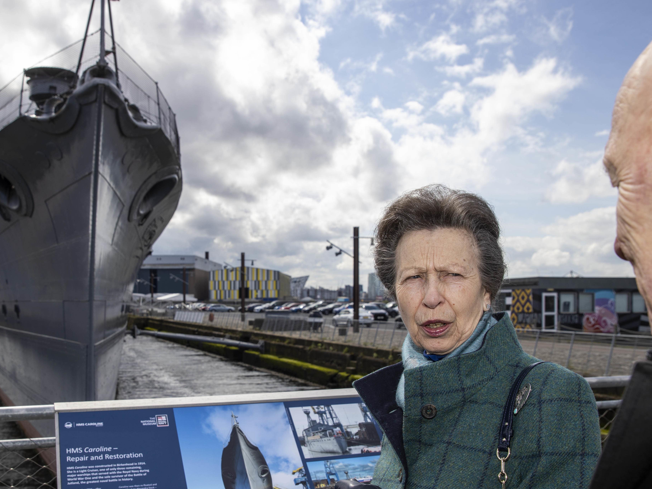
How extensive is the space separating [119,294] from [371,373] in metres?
9.58

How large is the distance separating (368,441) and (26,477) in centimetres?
178

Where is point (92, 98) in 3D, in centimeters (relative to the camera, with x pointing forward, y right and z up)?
(799, -383, 239)

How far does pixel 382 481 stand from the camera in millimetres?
1405

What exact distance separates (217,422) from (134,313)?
4806 centimetres

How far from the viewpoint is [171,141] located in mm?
9957

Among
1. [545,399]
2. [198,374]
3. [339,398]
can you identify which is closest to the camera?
[545,399]

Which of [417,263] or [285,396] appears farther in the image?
[285,396]

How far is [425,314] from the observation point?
155 centimetres

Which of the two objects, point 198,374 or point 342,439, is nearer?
point 342,439

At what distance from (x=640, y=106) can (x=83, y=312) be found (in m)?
8.64

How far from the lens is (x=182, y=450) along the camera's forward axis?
2010 millimetres

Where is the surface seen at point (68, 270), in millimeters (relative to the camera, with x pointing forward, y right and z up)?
(8157, -4357, -445)

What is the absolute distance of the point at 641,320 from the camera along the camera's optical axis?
1828 centimetres

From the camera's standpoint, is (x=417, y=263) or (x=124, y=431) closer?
(x=417, y=263)

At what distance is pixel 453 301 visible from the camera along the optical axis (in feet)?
5.05

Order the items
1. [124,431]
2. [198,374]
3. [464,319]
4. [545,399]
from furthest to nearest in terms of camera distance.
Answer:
[198,374], [124,431], [464,319], [545,399]

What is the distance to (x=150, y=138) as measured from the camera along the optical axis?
9.09 meters

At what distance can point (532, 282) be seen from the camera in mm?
19896

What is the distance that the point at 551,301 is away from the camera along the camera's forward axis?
61.6 feet

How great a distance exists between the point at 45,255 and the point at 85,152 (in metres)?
2.16

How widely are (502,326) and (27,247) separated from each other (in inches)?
391

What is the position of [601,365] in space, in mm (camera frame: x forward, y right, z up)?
(9936, 5587, -2459)
